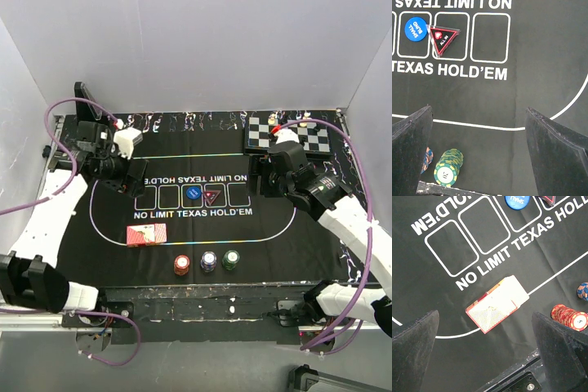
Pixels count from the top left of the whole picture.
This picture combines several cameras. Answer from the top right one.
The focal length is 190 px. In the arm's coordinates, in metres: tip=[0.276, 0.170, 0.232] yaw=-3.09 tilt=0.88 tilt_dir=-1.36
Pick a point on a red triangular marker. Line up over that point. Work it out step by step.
Red triangular marker: at (443, 39)
Where the gripper would land: (498, 97)
Offset right in the picture ≈ -0.108 m
Offset up in the picture ≈ 0.113 m
Picture right, in the arm's axes = (cos(yaw), sin(yaw)) = (cos(-3.09), sin(-3.09)) = (-0.999, -0.052)
Picture up, in the arm's axes = (-sin(yaw), cos(yaw)) = (0.052, -0.999)
Move = offset right × picture right + offset up × picture up = -0.108 × (-0.999, -0.052) + 0.113 × (0.052, -0.999) = (0.114, -0.107) m
Target = tip + move = (0.276, 0.170) + (0.114, -0.107) = (0.390, 0.063) m
Length of the move = √(0.114² + (-0.107)²) = 0.156 m
Already lined up (within 0.02 m)? 0.156 ≥ 0.02, so no
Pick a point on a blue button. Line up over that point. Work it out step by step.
Blue button: at (416, 29)
Where the gripper would land: (498, 97)
Offset right in the picture ≈ -0.167 m
Offset up in the picture ≈ 0.136 m
Picture right, in the arm's axes = (cos(yaw), sin(yaw)) = (cos(-3.09), sin(-3.09)) = (-0.999, -0.052)
Picture up, in the arm's axes = (-sin(yaw), cos(yaw)) = (0.052, -0.999)
Move = offset right × picture right + offset up × picture up = -0.167 × (-0.999, -0.052) + 0.136 × (0.052, -0.999) = (0.174, -0.127) m
Target = tip + move = (0.276, 0.170) + (0.174, -0.127) = (0.450, 0.043) m
Length of the move = √(0.174² + (-0.127)²) = 0.215 m
Already lined up (within 0.02 m)? 0.215 ≥ 0.02, so no
